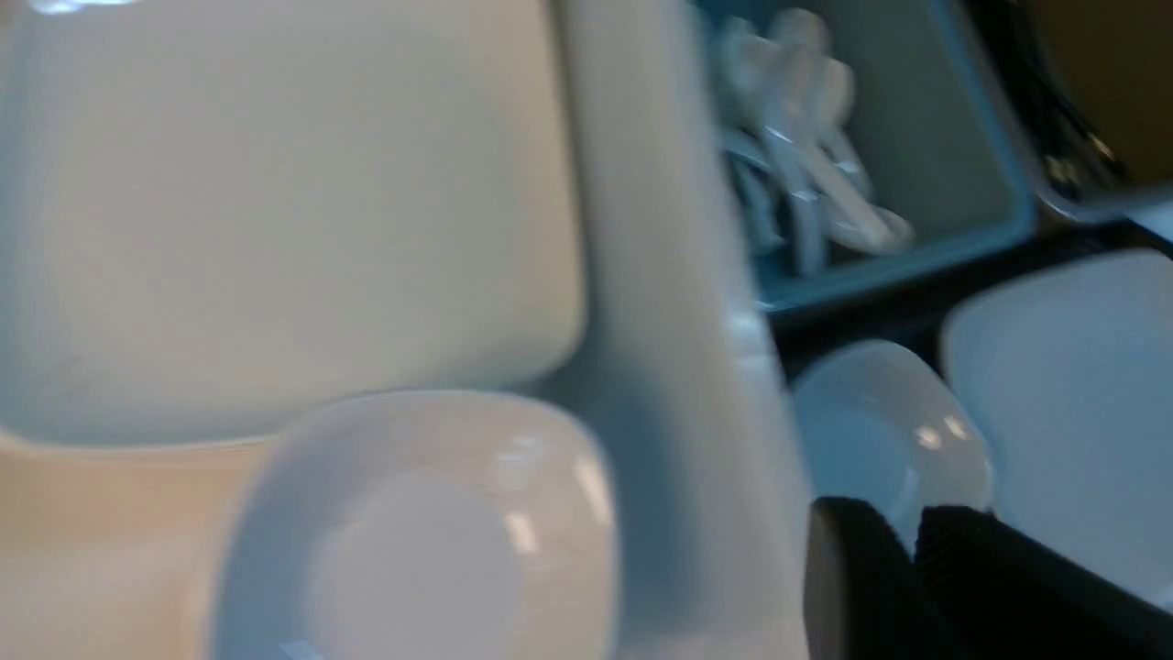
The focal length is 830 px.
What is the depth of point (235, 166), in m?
0.340
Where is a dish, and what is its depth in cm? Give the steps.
Location: (422, 546)
Opposite edges: (234, 526), (614, 526)
Size in pixels = 614 - 234 = 380 px
Physical size ≈ 11.4 cm
Distance from the camera = focal length · physical size / size in pixels = 830 · 11.4 / 380 = 24.9 cm
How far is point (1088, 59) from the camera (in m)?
0.616
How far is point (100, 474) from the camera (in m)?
0.354
